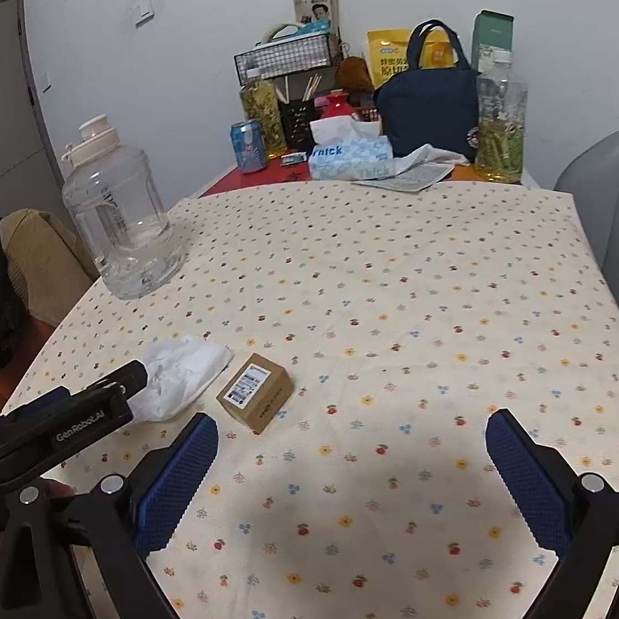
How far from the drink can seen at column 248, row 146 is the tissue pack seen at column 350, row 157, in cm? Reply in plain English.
Roughly 25.8 centimeters in a straight line.

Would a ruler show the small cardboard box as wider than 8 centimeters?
No

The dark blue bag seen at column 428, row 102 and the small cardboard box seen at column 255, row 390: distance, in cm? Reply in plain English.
I'd say 56.7 centimeters.

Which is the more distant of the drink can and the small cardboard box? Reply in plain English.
I'd go with the drink can.

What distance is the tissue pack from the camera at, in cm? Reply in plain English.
51.1 centimeters from the camera.

